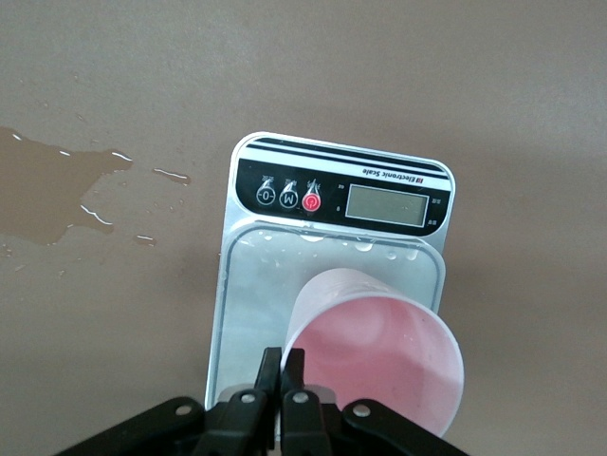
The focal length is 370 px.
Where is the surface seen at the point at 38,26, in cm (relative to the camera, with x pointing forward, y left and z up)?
(22.0, 16.1, 12.4)

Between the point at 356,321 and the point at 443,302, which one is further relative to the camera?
the point at 443,302

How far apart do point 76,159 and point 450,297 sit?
0.916 ft

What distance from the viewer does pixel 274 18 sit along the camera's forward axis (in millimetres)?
232

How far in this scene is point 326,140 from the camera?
249 millimetres

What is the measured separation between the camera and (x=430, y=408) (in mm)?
163

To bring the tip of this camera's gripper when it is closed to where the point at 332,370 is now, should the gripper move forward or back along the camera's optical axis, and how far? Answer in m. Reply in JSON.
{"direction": "forward", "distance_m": 0.049}

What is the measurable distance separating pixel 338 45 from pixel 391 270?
0.15 meters

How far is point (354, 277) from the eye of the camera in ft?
0.65

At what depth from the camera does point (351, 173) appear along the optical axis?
236 millimetres

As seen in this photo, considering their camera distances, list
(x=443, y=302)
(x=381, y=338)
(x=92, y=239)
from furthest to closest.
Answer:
(x=443, y=302)
(x=92, y=239)
(x=381, y=338)

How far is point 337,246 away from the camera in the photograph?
0.23 metres

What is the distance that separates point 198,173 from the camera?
0.24 m

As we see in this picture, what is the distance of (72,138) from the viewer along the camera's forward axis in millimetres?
233

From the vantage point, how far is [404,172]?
23.9cm

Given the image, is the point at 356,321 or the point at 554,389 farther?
the point at 554,389

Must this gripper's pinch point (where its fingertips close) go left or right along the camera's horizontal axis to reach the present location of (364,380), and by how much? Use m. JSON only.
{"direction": "right", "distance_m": 0.043}

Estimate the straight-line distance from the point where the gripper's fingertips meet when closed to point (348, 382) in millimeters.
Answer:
57

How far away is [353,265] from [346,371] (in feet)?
0.21

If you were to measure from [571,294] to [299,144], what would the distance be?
24.5 centimetres

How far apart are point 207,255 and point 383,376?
13.9cm

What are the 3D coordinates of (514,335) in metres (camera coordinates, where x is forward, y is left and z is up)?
(0.290, -0.165, -0.082)

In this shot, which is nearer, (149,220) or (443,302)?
(149,220)

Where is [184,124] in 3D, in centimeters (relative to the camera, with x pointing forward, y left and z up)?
(23.8, 7.9, 7.0)

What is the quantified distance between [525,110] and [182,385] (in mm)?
317

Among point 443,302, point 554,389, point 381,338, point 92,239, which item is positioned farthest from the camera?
point 554,389

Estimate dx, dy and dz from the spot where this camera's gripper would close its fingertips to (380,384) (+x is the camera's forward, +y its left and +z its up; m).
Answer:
(0.033, -0.050, -0.020)
